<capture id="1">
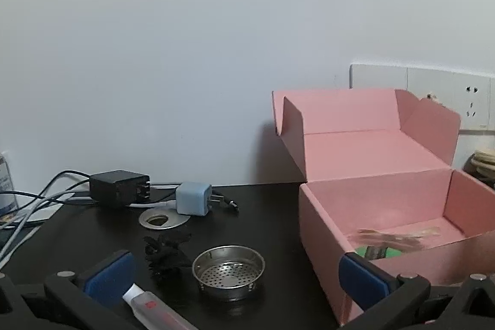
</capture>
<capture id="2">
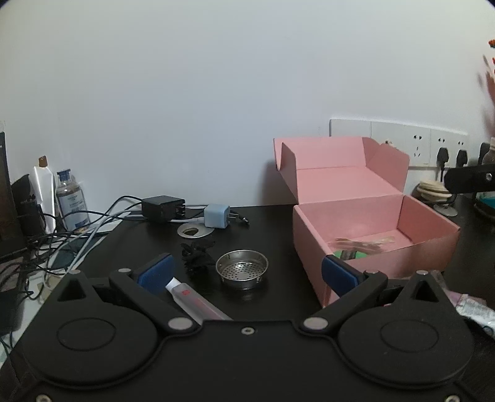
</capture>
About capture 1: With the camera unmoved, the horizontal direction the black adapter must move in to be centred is right.
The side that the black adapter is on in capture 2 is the left.
